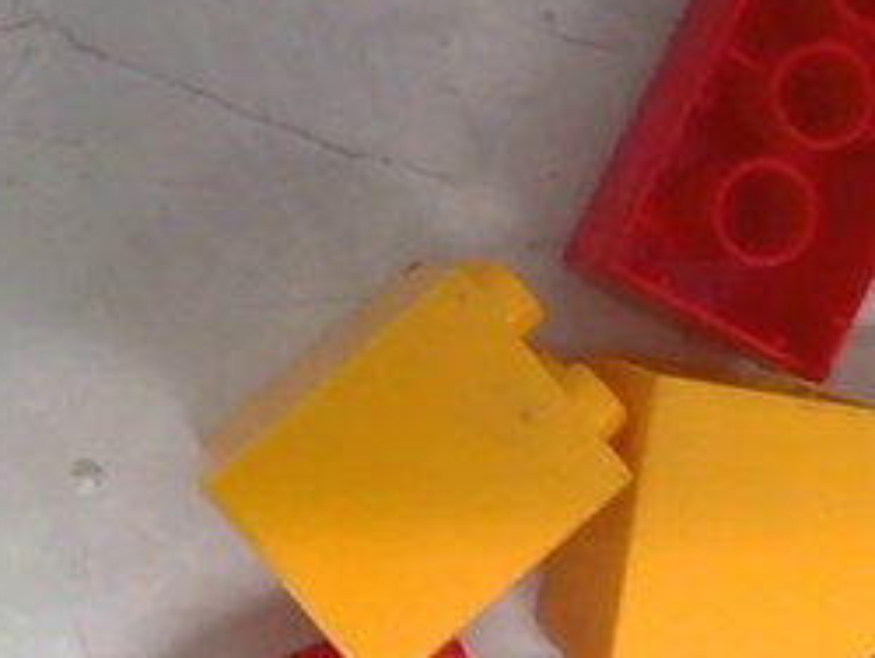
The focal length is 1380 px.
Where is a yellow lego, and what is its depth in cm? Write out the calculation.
Pixel: (421, 463)
Edges: (282, 577), (543, 360)
Apparent span = sqrt((543 - 282)^2 + (577 - 360)^2) = 339 px
Physical span: about 3.8 cm
Depth = focal length * physical span / apparent span = 1380 * 3.8 / 339 = 15.5 cm
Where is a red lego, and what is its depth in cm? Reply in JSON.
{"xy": [817, 71], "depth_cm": 17.0}
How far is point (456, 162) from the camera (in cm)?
18.6
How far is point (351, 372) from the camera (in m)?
0.154
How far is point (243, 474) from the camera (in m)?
0.153
